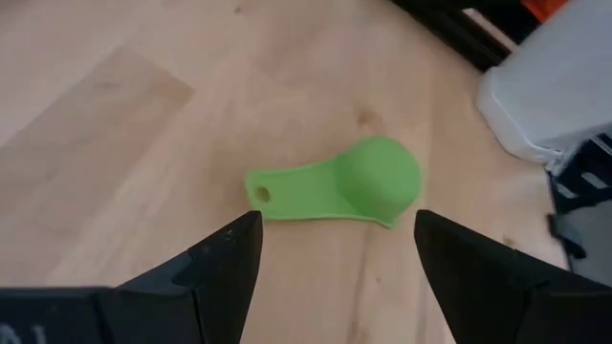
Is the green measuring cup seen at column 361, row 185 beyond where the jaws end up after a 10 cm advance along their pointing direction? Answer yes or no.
no
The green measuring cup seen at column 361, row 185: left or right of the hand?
I'd say right.
